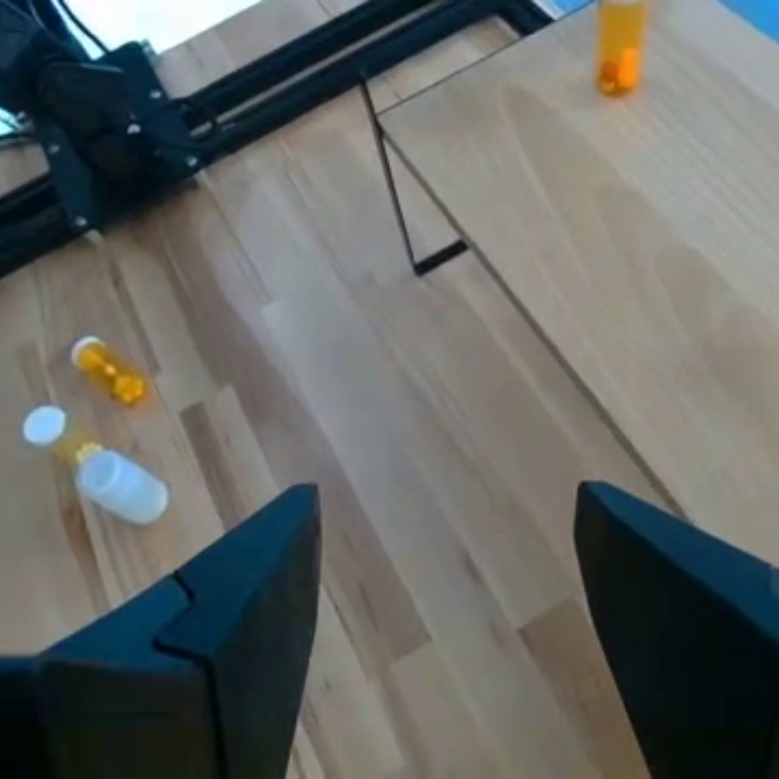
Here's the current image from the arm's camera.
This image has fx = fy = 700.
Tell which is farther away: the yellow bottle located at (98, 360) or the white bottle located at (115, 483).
the yellow bottle
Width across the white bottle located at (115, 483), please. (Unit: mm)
32mm
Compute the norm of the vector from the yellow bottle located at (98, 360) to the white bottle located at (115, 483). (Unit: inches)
5.3in
